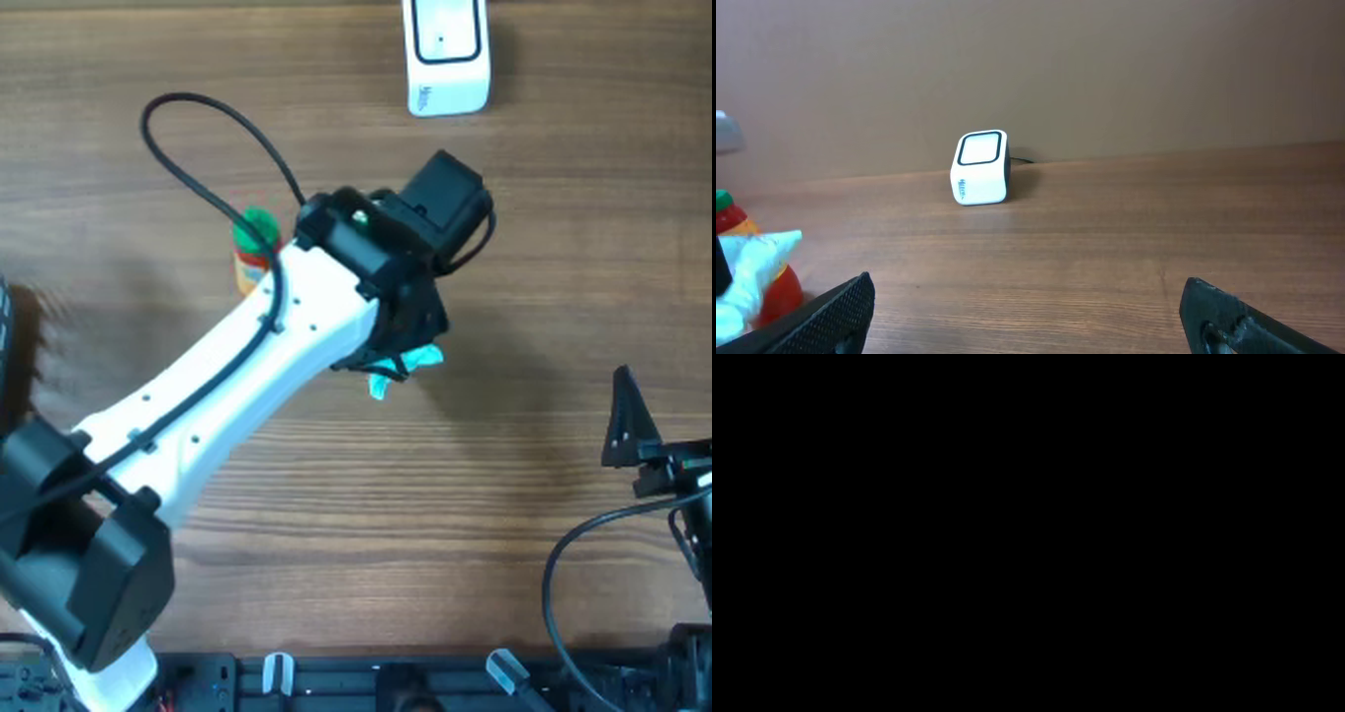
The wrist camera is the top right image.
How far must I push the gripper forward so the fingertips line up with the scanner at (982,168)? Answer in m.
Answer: Around 0.391 meters to go.
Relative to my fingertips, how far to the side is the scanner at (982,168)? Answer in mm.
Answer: 75 millimeters to the left, more or less.
